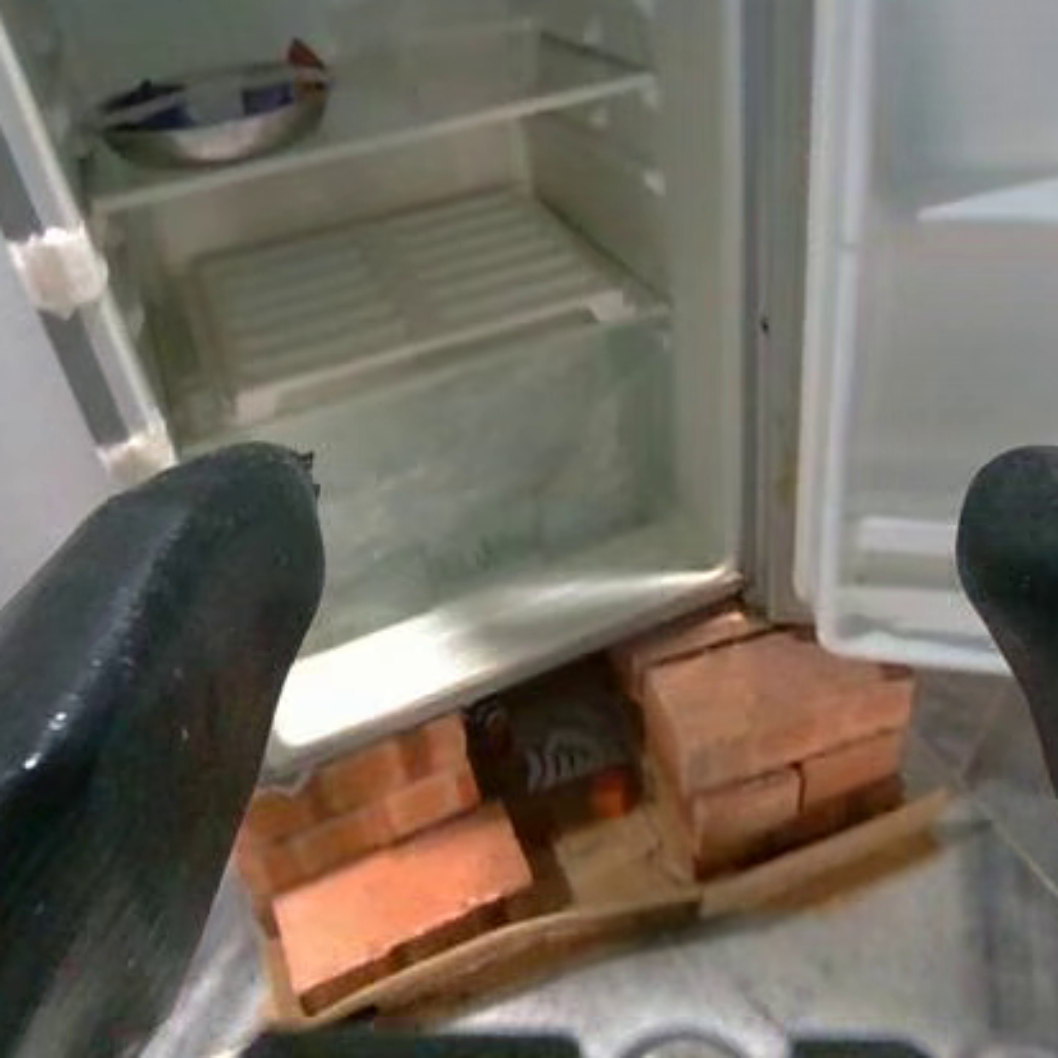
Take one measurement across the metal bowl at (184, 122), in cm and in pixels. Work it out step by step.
Actual size ~ 14.2 cm
Opposite edges: (105, 143), (328, 86)
Size in pixels = sqrt((328 - 105)**2 + (143 - 86)**2) = 230 px
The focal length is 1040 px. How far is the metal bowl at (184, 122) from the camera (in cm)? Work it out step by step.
Distance = focal length * actual size / size in pixels = 1040 * 14.2 / 230 = 64.2 cm
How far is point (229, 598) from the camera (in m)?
0.07
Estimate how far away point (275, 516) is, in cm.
8.7
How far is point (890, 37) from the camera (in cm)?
53.0
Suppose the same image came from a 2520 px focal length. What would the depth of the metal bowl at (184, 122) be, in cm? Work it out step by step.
Distance = focal length * actual size / size in pixels = 2520 * 14.2 / 230 = 155.6 cm
